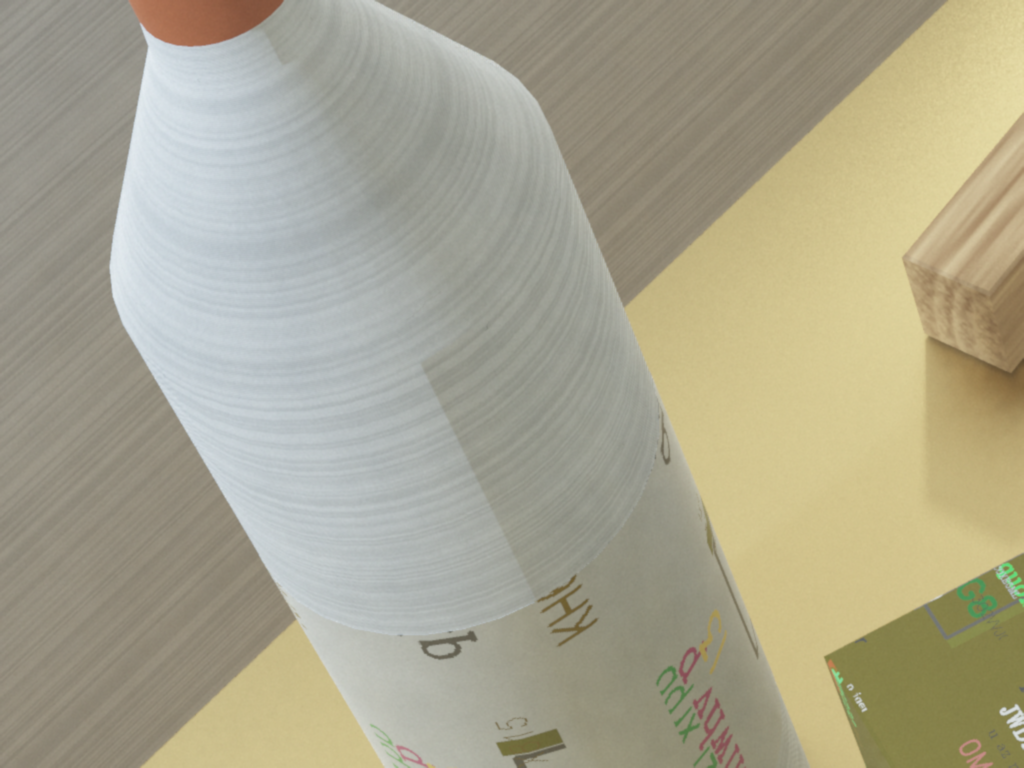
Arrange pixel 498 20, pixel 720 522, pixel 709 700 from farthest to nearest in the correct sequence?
pixel 498 20, pixel 720 522, pixel 709 700

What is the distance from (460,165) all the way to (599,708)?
5.58 inches

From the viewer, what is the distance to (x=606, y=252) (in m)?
1.294

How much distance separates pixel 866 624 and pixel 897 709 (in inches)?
7.64

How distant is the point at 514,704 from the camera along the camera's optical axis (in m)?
0.685

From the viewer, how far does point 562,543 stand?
2.153 feet

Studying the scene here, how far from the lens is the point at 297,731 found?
85.4cm

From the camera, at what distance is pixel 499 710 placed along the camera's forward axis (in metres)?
0.686

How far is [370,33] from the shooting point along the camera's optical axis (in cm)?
59.7

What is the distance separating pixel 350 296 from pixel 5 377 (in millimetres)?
528

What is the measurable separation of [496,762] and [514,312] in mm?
128

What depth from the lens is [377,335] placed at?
0.601 meters

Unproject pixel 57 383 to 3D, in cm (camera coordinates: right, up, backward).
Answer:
(-15.1, 0.0, -112.5)

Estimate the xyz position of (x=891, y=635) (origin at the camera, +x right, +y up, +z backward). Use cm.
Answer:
(7.2, -4.8, -64.3)

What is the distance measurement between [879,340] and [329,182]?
0.315 meters

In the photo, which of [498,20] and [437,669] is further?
[498,20]

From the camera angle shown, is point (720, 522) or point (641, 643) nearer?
point (641, 643)

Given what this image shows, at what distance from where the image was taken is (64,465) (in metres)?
1.146

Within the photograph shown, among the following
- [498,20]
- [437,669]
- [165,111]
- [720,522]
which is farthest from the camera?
[498,20]

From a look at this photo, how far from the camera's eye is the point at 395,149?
595 millimetres

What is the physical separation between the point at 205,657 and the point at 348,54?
2.222ft

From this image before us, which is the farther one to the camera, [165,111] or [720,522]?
[720,522]

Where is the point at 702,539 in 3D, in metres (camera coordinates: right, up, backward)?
(0.040, -0.033, -0.707)
